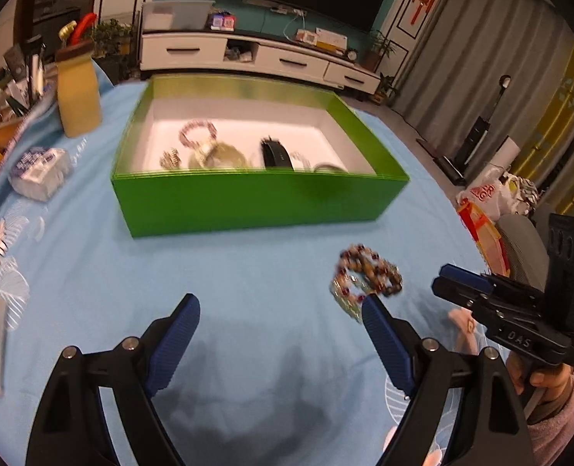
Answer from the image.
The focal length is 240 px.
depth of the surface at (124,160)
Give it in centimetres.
14.6 cm.
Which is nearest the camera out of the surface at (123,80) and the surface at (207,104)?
The surface at (207,104).
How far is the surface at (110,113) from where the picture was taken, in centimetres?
26.2 cm.
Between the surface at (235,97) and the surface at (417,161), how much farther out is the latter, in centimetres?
17.0 cm.
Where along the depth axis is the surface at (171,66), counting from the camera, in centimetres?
120.1 cm.
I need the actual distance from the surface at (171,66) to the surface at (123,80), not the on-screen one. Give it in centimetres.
38.5 cm.
